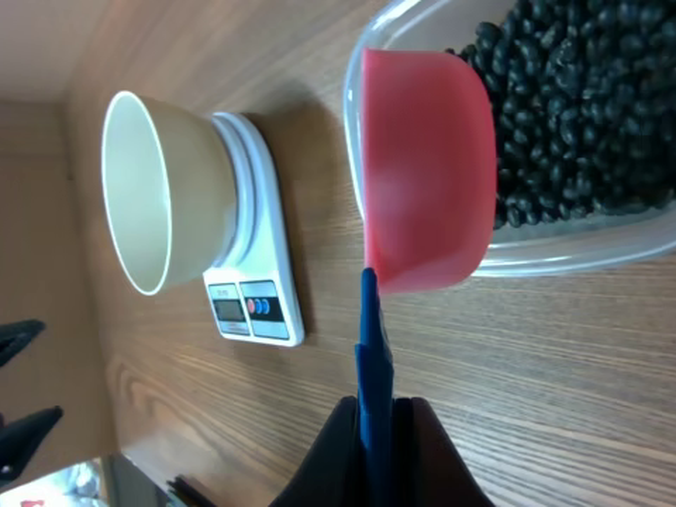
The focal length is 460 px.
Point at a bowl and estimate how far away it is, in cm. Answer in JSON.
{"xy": [168, 176], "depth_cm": 31.9}
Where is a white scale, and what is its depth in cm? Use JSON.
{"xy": [248, 280], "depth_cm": 42.4}
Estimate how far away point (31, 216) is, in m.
0.950
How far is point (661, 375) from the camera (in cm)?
20.6
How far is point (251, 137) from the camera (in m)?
0.389
